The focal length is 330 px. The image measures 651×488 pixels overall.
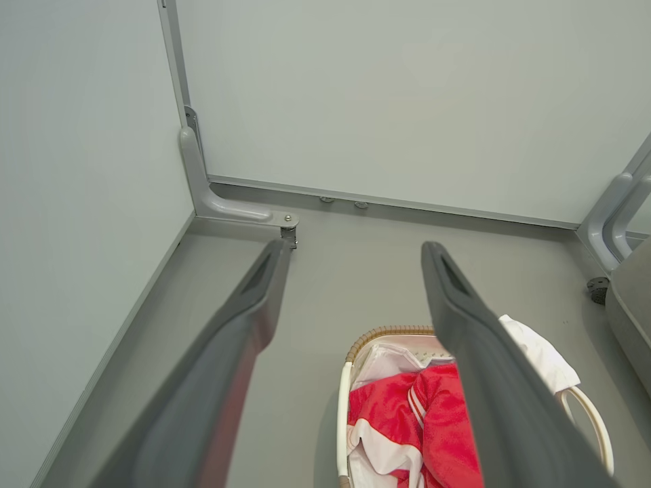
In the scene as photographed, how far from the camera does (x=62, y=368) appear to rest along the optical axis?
381 mm

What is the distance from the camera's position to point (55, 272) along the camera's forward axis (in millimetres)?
354

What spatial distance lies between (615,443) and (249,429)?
0.577 metres

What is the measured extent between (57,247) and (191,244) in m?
0.383

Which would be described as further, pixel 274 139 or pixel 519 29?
pixel 274 139

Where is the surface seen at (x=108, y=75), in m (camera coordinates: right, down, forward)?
(-0.248, -0.193, 0.382)

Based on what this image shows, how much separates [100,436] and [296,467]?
27.3cm

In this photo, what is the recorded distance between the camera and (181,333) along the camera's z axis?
0.585m

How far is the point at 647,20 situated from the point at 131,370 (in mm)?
1027

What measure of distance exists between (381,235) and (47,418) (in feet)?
2.155

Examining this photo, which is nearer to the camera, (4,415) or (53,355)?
(4,415)

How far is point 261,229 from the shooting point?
0.779m

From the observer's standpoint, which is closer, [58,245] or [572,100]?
[58,245]

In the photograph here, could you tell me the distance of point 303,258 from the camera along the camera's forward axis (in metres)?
0.733

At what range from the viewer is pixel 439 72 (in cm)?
58.6

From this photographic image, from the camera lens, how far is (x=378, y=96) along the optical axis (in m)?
0.627

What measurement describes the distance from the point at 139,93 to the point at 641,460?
0.927m

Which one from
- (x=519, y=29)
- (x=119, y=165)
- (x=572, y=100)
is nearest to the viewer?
(x=119, y=165)

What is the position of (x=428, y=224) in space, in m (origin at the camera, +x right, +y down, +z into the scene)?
(0.271, -0.051, 0.857)

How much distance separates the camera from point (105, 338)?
1.496 feet

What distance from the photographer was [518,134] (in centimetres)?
65.2

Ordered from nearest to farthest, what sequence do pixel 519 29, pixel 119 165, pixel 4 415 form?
pixel 4 415
pixel 119 165
pixel 519 29

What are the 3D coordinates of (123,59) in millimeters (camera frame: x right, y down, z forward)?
(-244, -223, 402)
